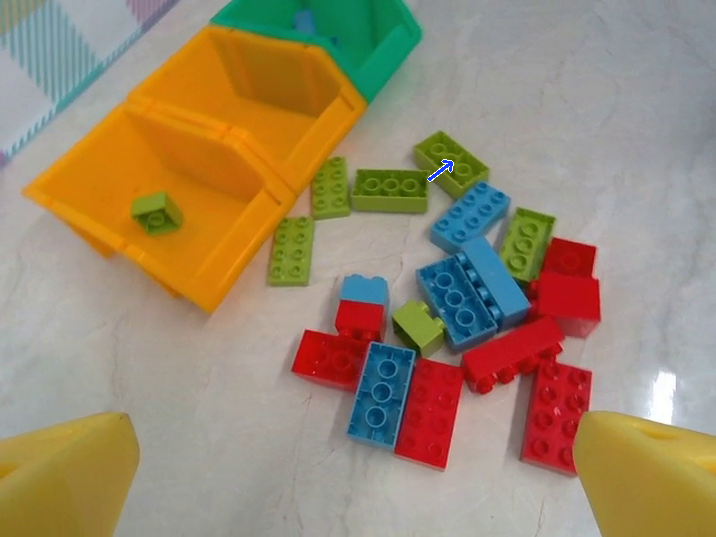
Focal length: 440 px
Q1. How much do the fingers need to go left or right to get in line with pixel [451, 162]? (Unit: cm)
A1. Probably 8.8 cm right.

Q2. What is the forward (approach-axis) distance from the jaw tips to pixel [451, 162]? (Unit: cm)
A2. Around 31.9 cm forward.

